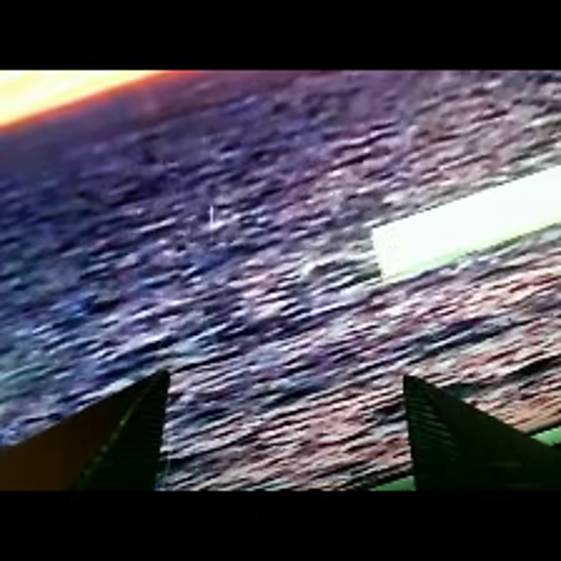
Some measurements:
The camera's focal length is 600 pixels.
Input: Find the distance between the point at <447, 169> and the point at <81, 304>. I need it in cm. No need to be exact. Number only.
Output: 19
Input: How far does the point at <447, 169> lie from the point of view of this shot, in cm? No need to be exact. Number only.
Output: 29
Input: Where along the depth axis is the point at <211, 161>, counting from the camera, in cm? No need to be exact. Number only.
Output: 28
